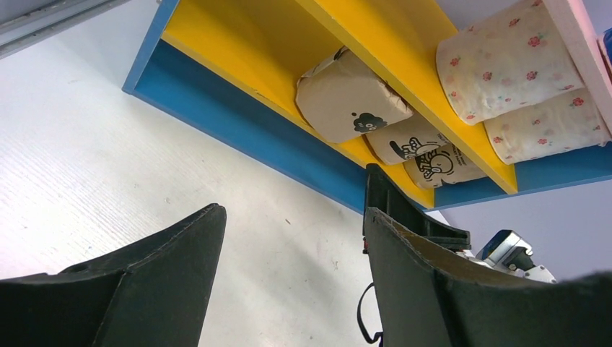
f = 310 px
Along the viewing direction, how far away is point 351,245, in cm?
Approximately 60.0 cm.
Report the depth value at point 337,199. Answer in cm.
Looks like 59.6 cm.
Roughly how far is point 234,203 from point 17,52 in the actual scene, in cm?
About 30.4 cm, straight-line.
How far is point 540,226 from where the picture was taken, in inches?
Around 29.3 in.
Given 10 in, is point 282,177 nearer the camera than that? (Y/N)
N
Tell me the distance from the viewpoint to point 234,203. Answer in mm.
Looks like 465 mm.
